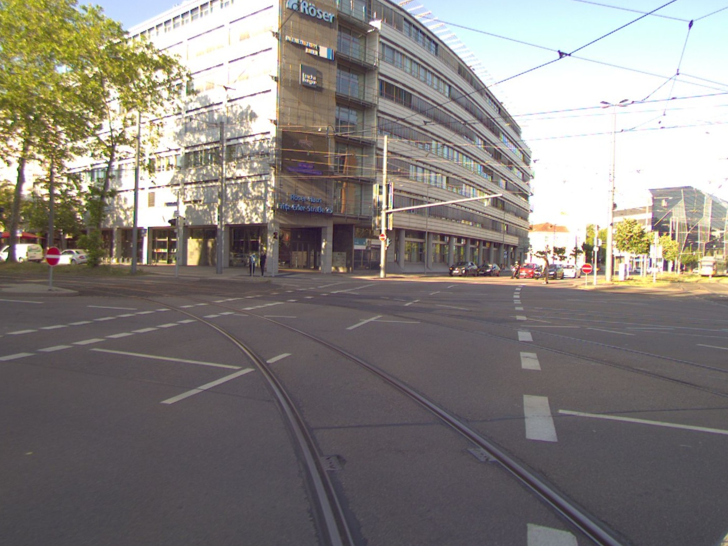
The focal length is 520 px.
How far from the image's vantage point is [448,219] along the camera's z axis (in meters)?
58.3

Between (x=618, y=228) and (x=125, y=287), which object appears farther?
(x=618, y=228)

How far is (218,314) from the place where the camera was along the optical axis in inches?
480

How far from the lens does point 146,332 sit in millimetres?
9161

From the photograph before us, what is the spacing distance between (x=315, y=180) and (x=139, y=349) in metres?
36.3

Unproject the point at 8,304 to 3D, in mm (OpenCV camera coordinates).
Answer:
(-9105, 765, 12796)

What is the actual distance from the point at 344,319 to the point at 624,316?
8.18 meters

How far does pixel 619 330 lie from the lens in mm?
11544

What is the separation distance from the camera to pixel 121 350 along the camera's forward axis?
7.57 meters

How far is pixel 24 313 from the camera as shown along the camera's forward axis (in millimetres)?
11309

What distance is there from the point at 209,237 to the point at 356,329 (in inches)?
1641

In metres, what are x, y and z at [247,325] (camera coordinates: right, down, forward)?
(-2.38, 1.03, 10.49)

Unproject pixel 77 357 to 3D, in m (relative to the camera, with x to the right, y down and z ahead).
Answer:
(-3.92, 1.12, 6.90)

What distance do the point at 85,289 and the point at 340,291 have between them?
940cm

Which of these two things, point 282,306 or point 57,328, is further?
point 282,306

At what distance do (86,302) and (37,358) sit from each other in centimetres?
758

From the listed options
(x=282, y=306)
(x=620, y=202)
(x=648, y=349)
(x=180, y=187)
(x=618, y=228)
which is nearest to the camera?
(x=648, y=349)

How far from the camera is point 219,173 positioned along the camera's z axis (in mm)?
38115

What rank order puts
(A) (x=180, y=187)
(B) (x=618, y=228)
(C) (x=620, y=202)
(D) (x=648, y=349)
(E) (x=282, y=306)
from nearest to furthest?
(D) (x=648, y=349) → (E) (x=282, y=306) → (C) (x=620, y=202) → (A) (x=180, y=187) → (B) (x=618, y=228)

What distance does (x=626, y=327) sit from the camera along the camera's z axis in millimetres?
12368

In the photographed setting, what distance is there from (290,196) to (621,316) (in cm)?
2909

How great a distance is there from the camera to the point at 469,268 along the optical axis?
5066cm

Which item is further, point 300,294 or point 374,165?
point 374,165
